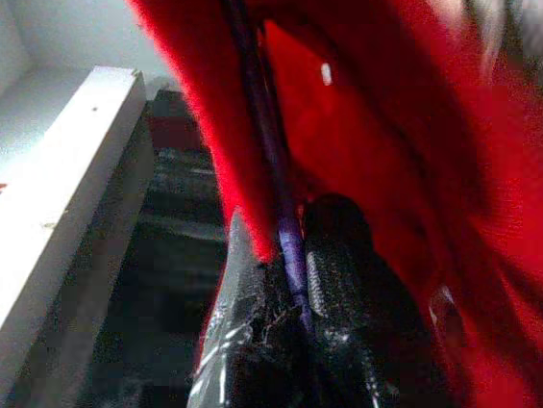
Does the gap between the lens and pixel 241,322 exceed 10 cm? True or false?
False
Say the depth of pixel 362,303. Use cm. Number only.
6.2
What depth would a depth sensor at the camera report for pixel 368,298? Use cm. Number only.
6.2
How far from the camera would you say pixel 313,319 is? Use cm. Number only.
6.3
